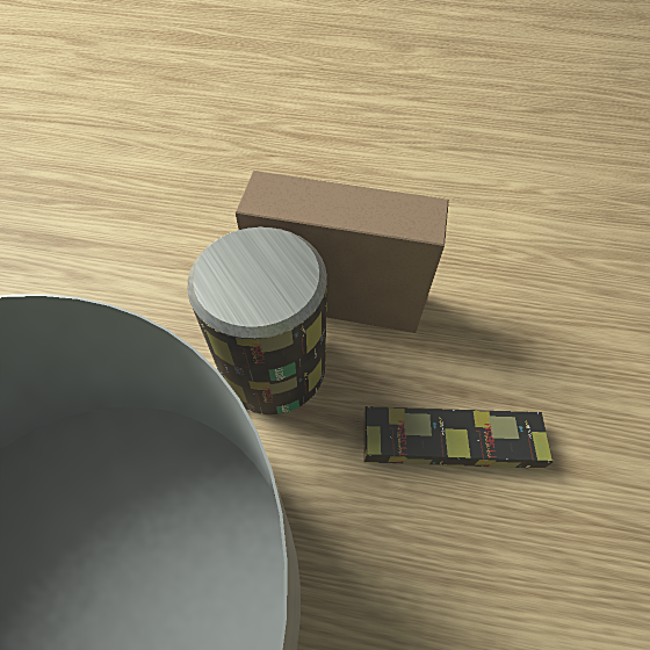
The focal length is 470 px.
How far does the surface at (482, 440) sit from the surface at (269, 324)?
6.3 in.
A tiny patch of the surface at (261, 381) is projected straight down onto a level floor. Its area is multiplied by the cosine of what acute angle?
90 degrees.
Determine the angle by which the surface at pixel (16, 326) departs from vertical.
0 degrees.
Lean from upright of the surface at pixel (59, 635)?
90 degrees.
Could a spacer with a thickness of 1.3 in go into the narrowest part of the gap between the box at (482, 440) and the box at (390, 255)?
Yes.
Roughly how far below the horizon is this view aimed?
58 degrees.
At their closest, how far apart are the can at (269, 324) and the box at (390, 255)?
0.5 in.
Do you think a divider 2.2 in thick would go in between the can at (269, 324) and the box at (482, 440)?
No.
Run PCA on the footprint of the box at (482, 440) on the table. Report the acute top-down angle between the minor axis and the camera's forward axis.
2 degrees.
